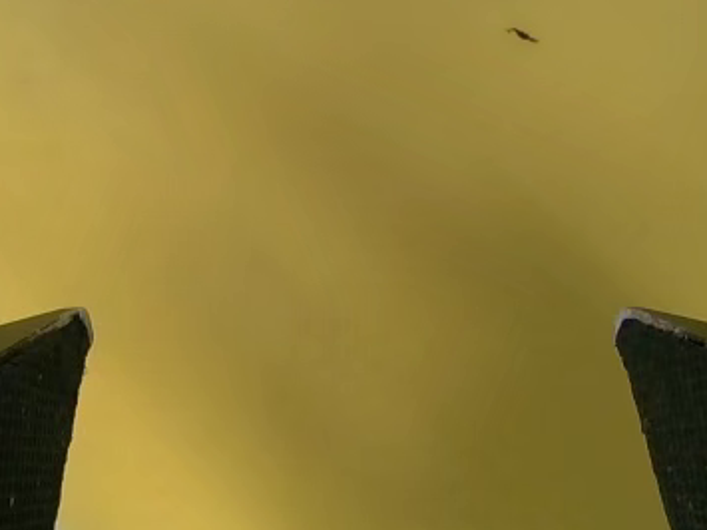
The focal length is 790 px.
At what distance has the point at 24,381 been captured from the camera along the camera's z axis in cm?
7.6

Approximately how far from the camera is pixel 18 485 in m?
0.07

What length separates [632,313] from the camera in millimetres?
105

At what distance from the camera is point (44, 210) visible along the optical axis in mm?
212

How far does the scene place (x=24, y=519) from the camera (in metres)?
0.07

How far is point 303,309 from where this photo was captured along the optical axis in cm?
18.8

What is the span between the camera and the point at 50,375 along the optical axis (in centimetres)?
8.5

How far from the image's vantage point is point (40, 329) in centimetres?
8.6
